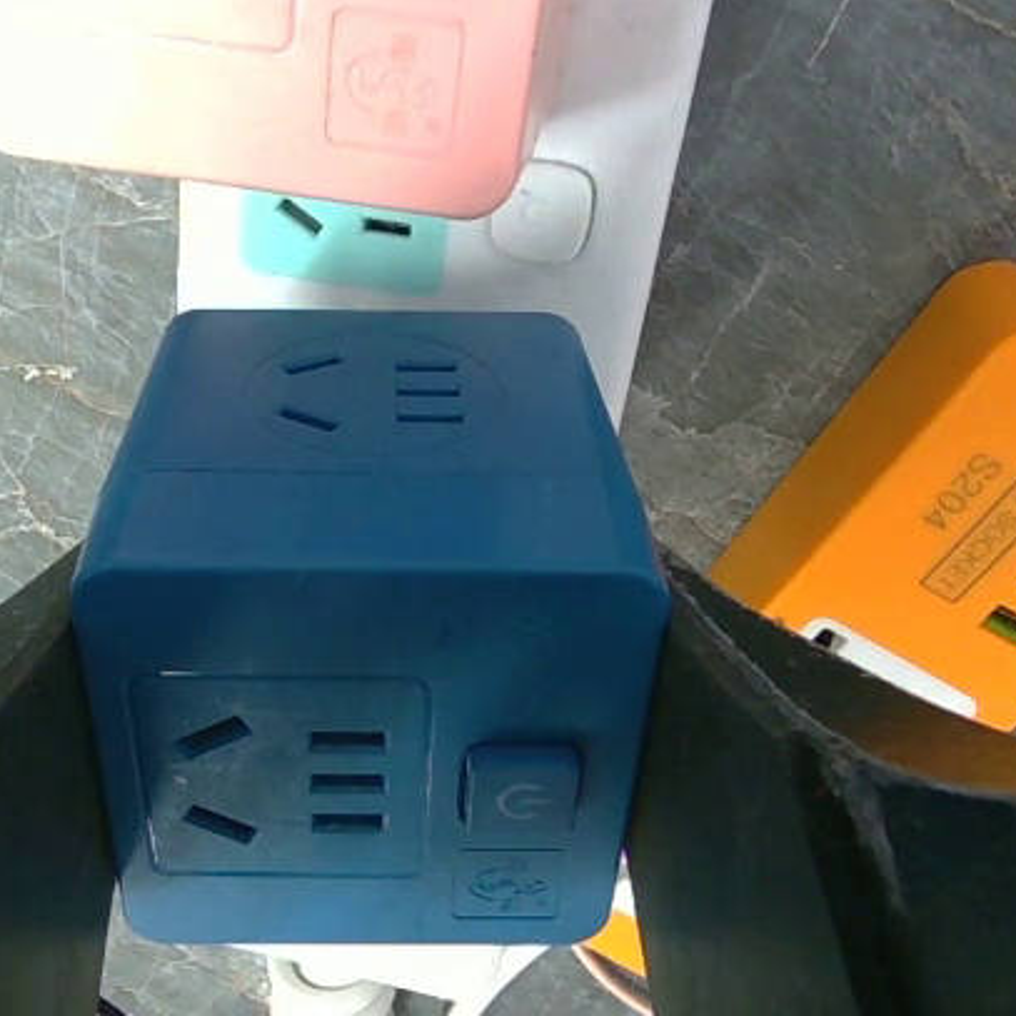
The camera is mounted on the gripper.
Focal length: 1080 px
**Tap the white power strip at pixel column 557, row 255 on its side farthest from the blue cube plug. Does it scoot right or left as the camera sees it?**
left

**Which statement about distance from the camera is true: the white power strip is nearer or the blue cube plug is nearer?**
the blue cube plug is nearer

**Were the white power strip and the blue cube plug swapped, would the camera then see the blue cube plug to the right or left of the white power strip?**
right

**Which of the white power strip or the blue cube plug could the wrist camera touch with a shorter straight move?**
the blue cube plug

